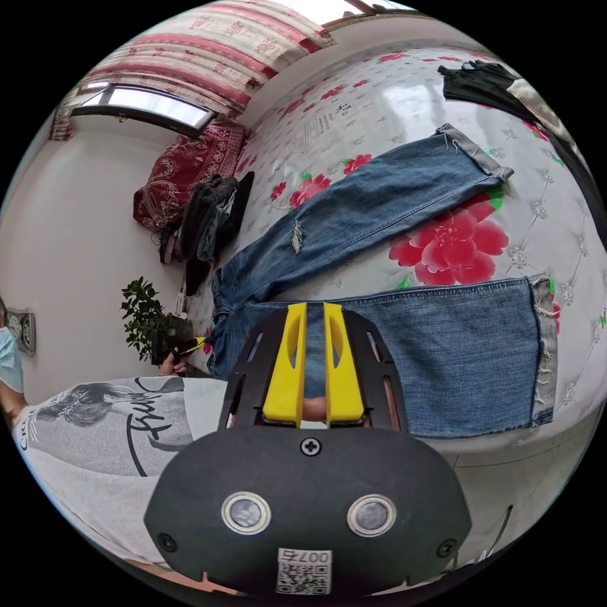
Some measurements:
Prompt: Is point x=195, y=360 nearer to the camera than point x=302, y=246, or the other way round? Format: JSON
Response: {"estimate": "point x=302, y=246"}

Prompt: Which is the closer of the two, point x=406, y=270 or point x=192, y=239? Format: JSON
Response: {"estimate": "point x=406, y=270"}

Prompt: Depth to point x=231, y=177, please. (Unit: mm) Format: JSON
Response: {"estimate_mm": 659}

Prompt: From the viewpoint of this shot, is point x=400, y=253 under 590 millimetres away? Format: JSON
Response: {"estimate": true}

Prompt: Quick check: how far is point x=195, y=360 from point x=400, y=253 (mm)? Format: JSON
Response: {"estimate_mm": 1105}

